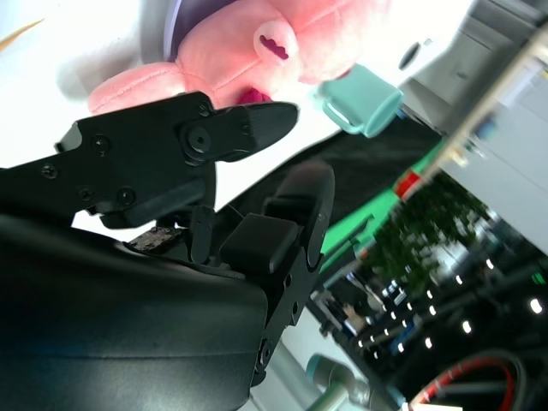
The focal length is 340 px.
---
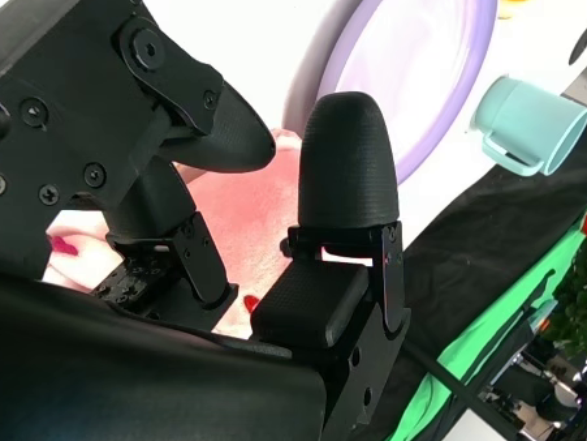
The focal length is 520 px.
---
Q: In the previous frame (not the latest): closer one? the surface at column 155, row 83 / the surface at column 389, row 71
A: surface at column 155, row 83
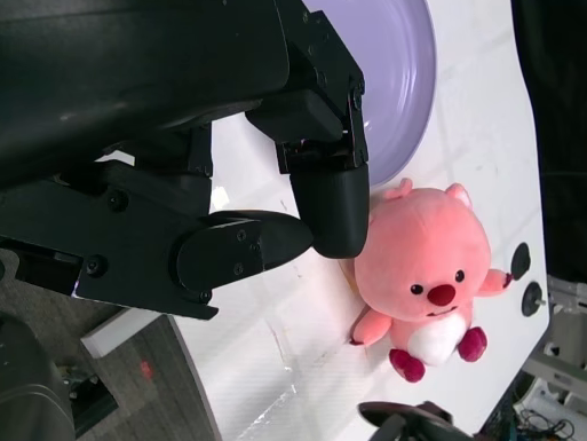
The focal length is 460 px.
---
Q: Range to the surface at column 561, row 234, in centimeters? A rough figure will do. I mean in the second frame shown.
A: 92
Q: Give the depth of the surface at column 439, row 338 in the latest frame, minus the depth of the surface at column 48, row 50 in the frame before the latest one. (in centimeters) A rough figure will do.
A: 35
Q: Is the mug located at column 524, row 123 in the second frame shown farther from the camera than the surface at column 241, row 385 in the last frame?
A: Yep.
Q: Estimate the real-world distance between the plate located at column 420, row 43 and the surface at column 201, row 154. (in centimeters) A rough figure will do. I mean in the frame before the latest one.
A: 30
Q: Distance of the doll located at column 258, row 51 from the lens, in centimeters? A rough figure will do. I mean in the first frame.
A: 21
